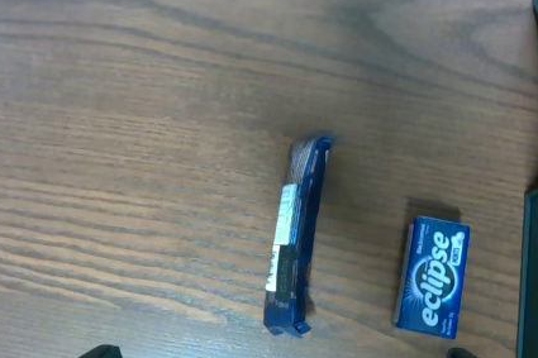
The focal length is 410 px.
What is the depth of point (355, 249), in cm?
29.7
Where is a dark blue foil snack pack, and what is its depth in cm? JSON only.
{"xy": [289, 277], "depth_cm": 26.5}
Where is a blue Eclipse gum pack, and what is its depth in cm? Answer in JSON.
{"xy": [434, 265], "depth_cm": 27.2}
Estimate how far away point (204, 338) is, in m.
0.285
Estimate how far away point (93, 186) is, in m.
0.303
